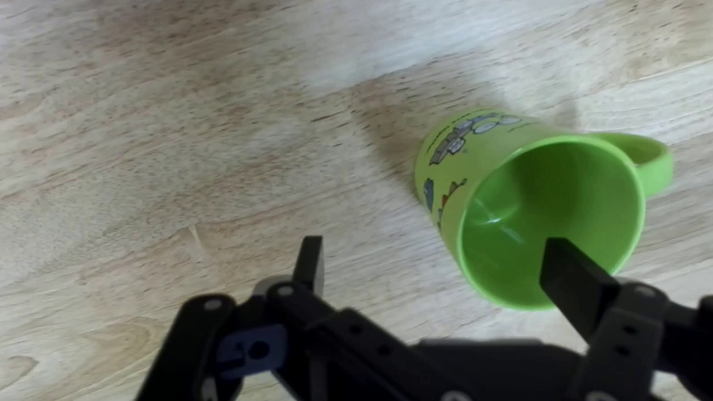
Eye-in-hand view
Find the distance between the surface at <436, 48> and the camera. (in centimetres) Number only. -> 24.0
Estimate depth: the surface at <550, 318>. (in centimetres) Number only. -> 31.8
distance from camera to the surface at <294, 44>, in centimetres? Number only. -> 23.3
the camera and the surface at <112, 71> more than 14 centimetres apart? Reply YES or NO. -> YES
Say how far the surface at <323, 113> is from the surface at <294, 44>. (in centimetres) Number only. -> 4.2
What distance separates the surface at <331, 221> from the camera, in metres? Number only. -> 0.274
